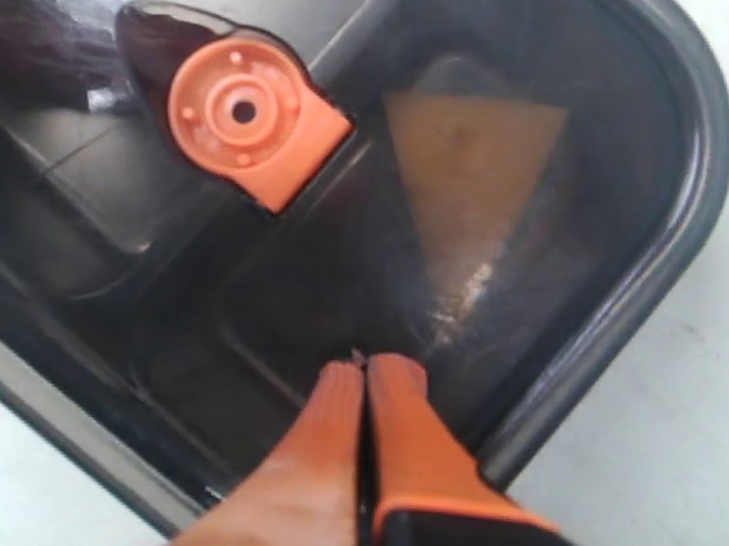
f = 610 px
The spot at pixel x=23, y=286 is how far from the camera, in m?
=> 0.156m
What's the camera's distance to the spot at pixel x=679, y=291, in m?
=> 0.198m
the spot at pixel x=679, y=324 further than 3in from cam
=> Yep
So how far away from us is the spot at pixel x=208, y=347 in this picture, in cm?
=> 19.1cm
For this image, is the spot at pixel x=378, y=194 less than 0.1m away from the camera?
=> Nope
